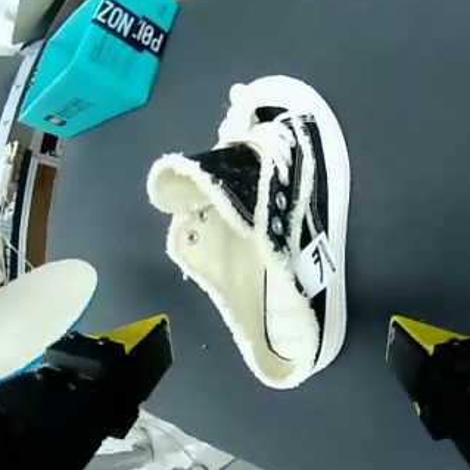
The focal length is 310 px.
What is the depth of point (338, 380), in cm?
22.7
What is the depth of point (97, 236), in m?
0.447
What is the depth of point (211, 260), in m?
0.224
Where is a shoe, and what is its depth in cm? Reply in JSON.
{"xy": [260, 202], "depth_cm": 17.9}
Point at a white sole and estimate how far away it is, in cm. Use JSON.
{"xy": [286, 92], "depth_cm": 24.9}
